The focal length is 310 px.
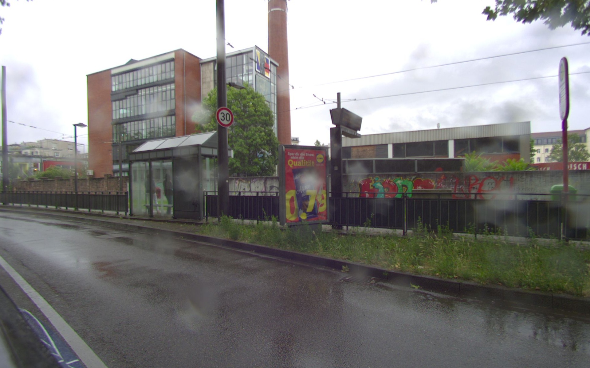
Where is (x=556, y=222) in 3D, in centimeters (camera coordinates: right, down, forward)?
(510, 74, 586)

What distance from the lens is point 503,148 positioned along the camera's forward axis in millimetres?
23257

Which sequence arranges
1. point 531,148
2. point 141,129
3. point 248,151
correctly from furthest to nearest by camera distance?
point 141,129 → point 248,151 → point 531,148

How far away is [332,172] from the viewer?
8.11 m

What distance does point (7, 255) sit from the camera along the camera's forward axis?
6.88 metres

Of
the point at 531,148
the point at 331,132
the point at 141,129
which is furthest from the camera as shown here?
the point at 141,129

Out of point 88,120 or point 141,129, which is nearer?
point 141,129

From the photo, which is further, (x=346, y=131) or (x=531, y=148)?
(x=531, y=148)

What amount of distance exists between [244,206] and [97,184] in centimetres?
3047

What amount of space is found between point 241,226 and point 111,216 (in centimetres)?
853

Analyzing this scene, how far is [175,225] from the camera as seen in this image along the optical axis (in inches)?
421

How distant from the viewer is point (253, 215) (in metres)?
9.35

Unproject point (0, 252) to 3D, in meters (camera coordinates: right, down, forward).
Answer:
(-6.76, 1.58, 7.16)

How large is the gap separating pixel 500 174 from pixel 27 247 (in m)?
18.8

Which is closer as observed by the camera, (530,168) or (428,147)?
(530,168)

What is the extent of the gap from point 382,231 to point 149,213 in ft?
31.8

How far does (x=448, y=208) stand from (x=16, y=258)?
940 centimetres

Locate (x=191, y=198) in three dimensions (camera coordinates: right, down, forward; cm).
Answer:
(-344, 53, 1069)

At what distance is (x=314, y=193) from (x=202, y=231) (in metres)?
3.47

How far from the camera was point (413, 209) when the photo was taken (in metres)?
7.05

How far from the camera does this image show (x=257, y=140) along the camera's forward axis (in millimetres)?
31080

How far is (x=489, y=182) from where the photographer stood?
15.4 meters

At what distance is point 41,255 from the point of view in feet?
22.6
